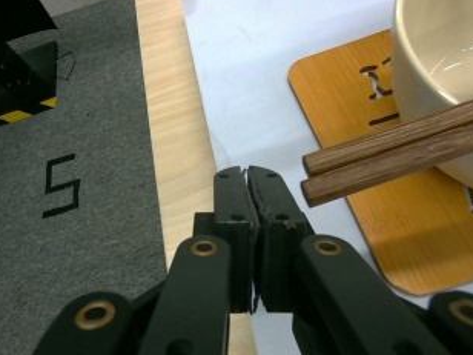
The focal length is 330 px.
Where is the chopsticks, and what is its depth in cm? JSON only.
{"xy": [423, 140], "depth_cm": 8.8}
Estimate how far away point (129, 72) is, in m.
1.191
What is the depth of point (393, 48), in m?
0.122
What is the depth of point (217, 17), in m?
0.242
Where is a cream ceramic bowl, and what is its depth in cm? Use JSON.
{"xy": [461, 85], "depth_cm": 15.8}
